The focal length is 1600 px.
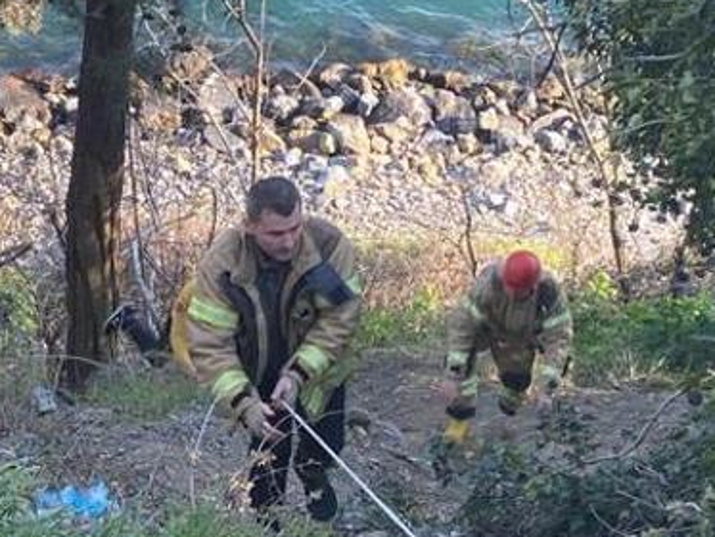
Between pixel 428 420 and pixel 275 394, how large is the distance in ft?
11.9

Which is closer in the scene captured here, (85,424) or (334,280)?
(334,280)

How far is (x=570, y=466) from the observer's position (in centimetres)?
665

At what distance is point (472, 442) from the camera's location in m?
7.86

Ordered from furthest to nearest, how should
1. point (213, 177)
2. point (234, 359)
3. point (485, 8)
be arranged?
1. point (485, 8)
2. point (213, 177)
3. point (234, 359)

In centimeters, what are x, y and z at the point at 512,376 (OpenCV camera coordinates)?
(79, 55, 822)

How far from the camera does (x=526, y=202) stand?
1906cm

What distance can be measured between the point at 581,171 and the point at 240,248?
13.6m

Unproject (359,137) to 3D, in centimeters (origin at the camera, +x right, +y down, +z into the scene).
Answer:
(2, -169, 2067)

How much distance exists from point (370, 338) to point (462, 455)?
13.5ft

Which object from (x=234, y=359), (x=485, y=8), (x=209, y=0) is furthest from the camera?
(x=485, y=8)

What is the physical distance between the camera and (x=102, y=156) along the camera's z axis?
35.4 feet

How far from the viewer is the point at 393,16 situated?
2440 cm

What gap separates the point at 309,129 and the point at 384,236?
368cm

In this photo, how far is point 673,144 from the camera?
5837 mm

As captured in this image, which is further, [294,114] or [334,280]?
[294,114]

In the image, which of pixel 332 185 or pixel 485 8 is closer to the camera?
pixel 332 185

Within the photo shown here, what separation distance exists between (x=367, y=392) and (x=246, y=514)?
4987 mm

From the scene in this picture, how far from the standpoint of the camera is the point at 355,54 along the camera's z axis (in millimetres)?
23144

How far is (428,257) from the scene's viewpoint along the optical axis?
577 inches

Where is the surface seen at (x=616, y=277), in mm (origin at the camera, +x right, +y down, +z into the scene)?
(2105, 71, 13210)

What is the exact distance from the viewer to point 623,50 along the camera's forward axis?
625 cm

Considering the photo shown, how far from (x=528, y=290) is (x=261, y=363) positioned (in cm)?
181
